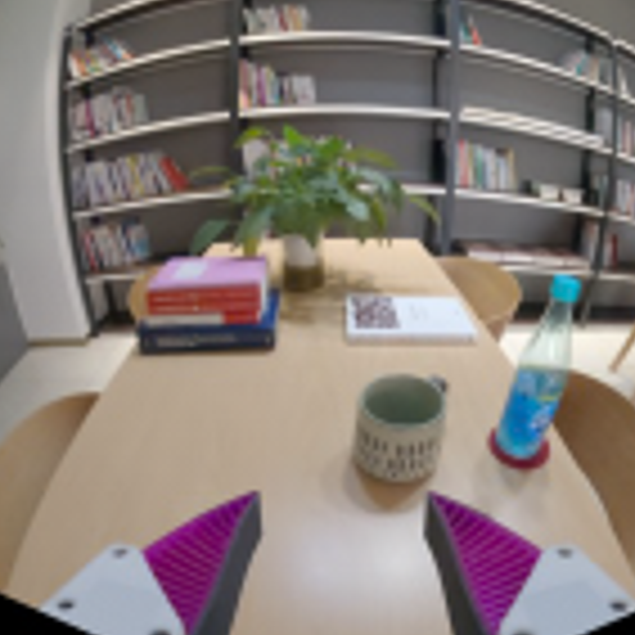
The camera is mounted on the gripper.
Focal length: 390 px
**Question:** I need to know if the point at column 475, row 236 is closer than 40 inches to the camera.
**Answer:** No.

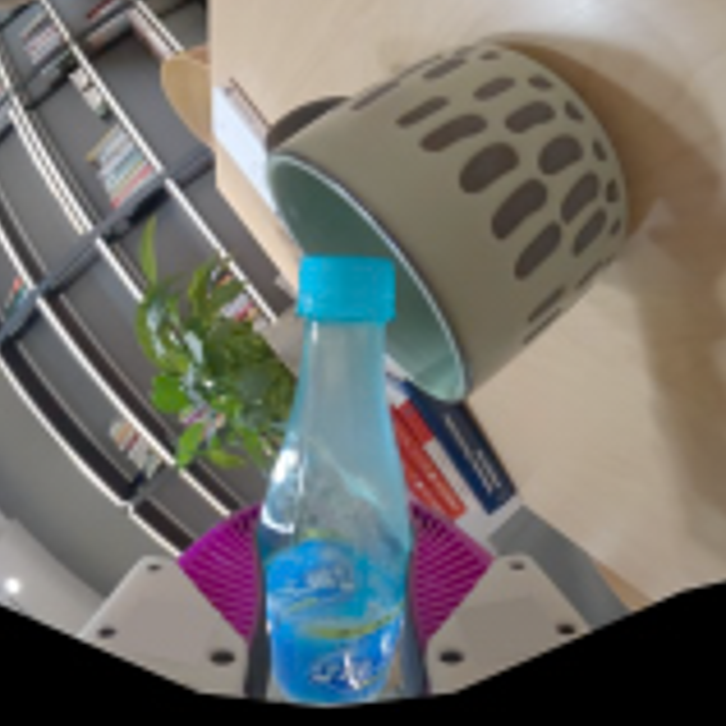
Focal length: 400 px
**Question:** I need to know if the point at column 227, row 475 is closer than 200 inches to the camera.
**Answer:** Yes.

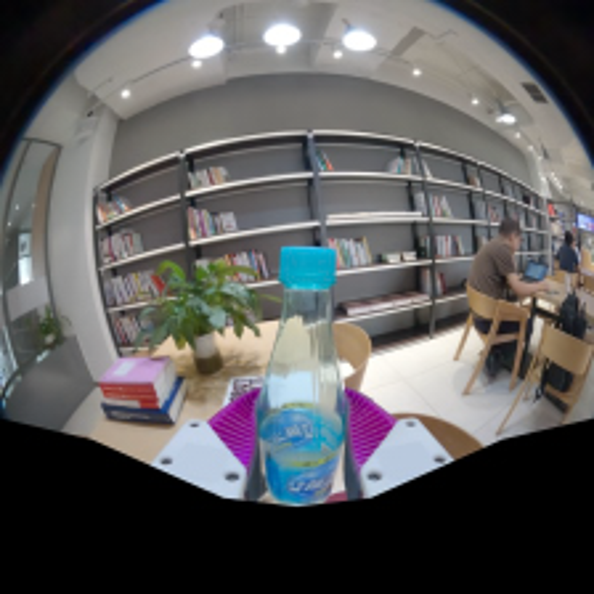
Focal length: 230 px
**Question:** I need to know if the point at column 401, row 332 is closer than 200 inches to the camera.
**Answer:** Yes.

